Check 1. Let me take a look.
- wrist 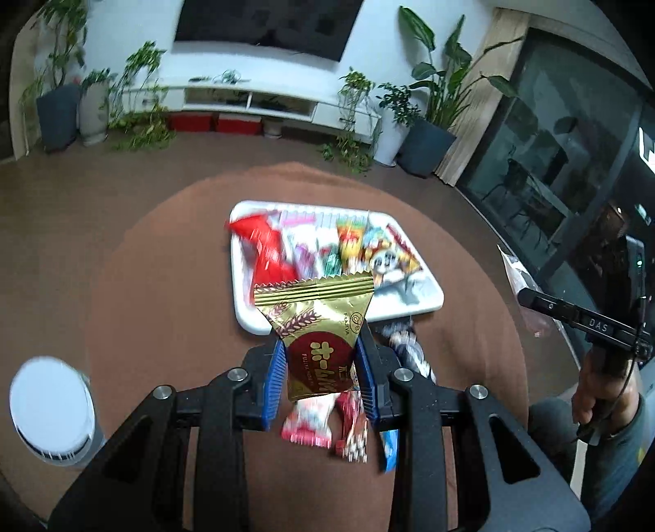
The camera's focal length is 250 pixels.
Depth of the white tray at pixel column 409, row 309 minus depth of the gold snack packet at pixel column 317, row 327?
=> Around 8.0 inches, I think.
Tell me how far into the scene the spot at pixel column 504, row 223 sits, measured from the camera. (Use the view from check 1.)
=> Around 89.1 inches.
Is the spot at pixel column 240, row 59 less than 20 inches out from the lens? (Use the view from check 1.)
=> no
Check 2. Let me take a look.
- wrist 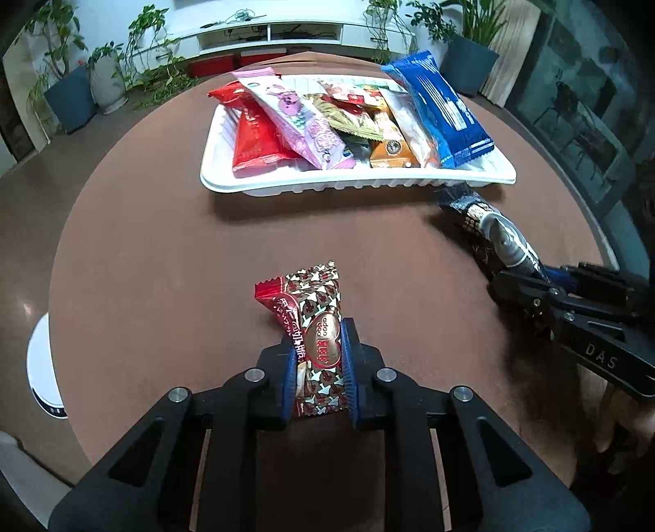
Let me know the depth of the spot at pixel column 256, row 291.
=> Depth: 4.9 inches.
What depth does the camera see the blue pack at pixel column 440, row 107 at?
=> Close to 7.3 inches.
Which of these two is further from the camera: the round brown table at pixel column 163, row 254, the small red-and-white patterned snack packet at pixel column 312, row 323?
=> That would be the round brown table.
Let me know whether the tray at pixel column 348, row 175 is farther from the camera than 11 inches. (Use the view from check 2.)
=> no
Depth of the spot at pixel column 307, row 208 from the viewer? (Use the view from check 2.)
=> 7.4 inches or so.
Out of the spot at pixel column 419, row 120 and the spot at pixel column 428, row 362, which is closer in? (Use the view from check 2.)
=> That's the spot at pixel column 428, row 362.
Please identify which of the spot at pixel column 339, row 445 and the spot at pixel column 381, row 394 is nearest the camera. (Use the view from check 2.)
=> The spot at pixel column 381, row 394 is closer.
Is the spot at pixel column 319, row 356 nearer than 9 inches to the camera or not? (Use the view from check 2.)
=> yes
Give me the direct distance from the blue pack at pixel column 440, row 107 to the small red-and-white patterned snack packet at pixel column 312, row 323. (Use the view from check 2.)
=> roughly 8.6 inches
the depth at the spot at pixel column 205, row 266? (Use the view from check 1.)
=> Looks like 11.7 inches.
